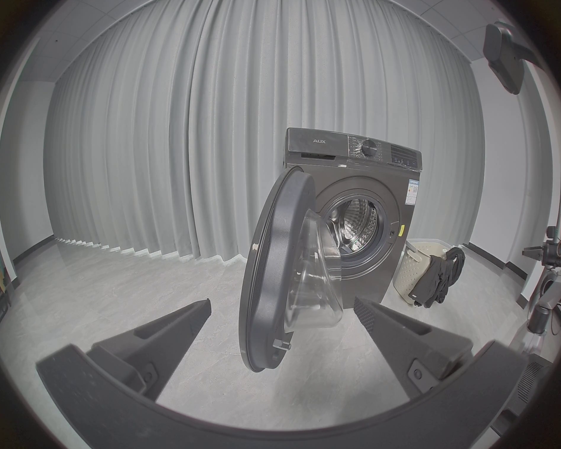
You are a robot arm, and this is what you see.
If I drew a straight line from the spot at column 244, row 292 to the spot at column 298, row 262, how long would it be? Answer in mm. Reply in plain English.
Around 93 mm, point to point.
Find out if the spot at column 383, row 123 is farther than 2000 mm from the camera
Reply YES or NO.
NO.
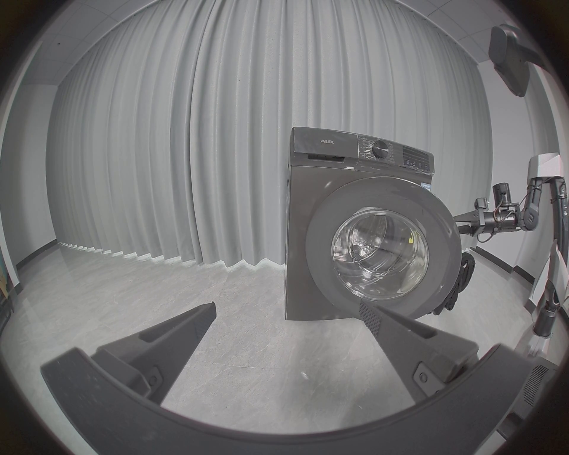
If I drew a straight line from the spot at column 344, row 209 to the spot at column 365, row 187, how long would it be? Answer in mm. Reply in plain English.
Around 102 mm, point to point.
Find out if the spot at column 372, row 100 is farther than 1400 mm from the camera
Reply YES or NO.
NO.
